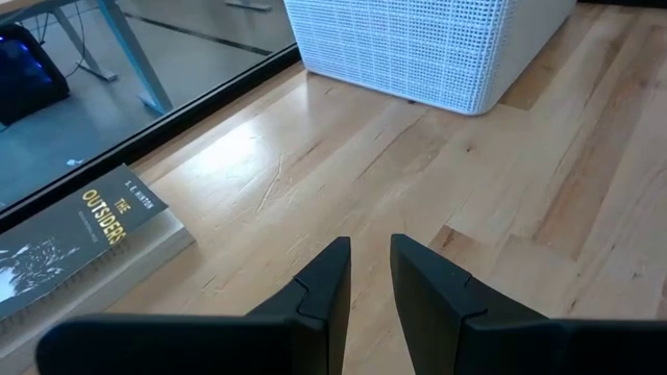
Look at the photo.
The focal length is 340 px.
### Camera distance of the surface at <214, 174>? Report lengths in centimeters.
35.4 cm

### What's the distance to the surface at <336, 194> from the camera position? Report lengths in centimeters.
31.1 cm

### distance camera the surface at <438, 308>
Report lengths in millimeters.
67 mm

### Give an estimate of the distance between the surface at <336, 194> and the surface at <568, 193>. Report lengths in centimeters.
19.8 cm

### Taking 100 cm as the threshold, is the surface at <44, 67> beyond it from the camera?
Yes

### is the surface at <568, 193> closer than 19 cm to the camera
No

